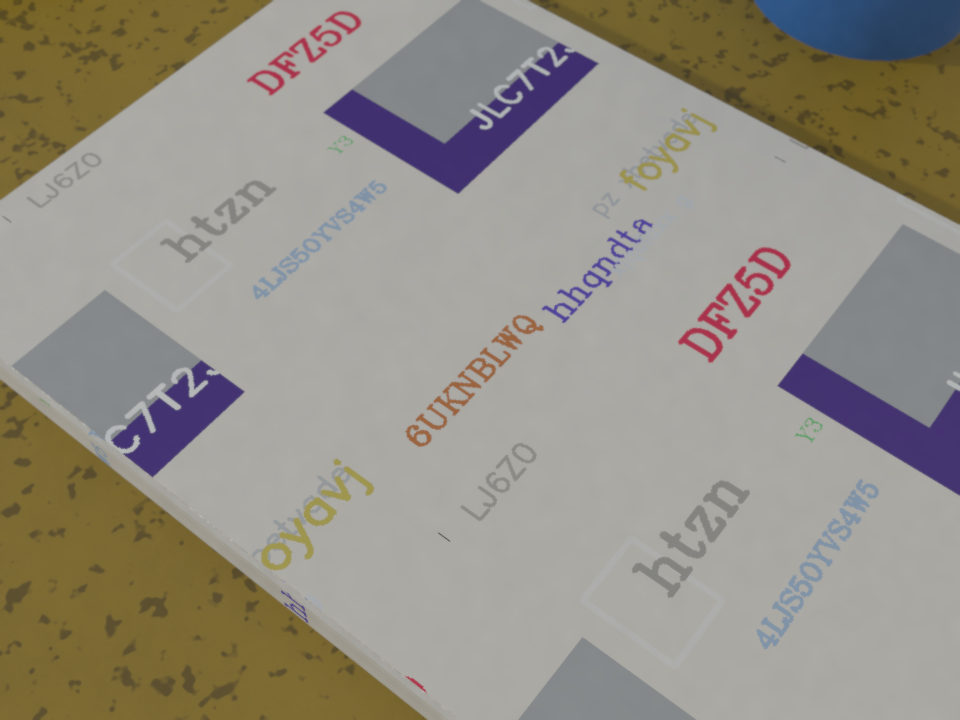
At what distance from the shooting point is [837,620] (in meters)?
0.216

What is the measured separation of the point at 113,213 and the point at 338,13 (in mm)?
81

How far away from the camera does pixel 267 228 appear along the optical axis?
0.869 feet

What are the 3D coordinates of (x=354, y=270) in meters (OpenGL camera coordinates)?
(-0.027, 0.019, -0.259)

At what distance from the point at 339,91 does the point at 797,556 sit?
151mm

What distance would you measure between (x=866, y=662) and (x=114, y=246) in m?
0.172

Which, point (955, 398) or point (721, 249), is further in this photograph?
point (721, 249)

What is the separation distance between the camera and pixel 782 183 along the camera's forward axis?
27.5 centimetres

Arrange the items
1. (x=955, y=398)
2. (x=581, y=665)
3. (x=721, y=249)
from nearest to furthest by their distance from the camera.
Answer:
1. (x=581, y=665)
2. (x=955, y=398)
3. (x=721, y=249)

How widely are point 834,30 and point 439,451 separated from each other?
15.8cm

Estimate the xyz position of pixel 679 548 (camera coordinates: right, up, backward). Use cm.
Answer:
(3.7, -3.5, -22.3)

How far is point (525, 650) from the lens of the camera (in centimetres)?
21.1

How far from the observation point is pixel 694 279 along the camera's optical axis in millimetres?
259

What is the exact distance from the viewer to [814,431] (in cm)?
23.8

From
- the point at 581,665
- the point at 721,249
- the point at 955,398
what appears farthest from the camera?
the point at 721,249

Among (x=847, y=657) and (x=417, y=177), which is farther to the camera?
(x=417, y=177)

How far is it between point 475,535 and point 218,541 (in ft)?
0.156

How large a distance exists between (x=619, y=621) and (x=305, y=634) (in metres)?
0.057

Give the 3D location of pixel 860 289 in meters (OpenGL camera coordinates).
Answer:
(0.081, 0.015, -0.258)

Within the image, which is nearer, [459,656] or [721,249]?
[459,656]

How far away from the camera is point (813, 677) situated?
0.210m

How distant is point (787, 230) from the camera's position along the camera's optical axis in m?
0.267

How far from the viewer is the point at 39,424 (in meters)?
0.247
